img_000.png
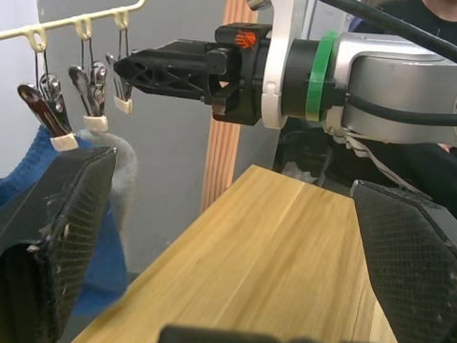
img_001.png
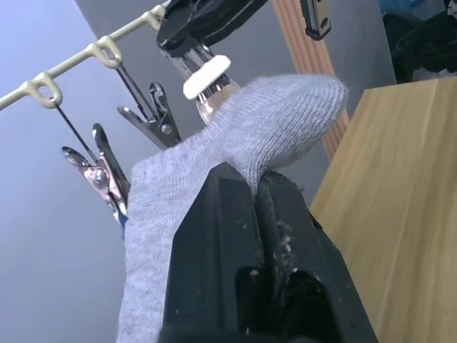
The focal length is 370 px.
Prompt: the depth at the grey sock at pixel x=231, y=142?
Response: 10.1 cm

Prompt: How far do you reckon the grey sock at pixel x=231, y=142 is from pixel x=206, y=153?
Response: 2.7 cm

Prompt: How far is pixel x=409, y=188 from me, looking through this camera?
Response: 41.5 cm

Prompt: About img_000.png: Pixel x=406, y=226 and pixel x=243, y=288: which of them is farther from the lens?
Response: pixel x=243, y=288

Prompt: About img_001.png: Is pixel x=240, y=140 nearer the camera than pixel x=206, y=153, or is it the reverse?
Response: pixel x=240, y=140

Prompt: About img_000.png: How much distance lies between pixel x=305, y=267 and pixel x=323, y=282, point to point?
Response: 3.1 cm

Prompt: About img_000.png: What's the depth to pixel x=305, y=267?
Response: 46.3 cm

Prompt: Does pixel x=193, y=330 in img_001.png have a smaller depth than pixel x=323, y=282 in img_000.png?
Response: yes

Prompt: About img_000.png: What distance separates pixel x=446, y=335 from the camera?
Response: 6.9 cm

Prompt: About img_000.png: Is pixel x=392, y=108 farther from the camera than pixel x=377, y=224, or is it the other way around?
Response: pixel x=392, y=108

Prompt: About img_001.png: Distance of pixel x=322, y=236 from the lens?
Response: 7.4 cm

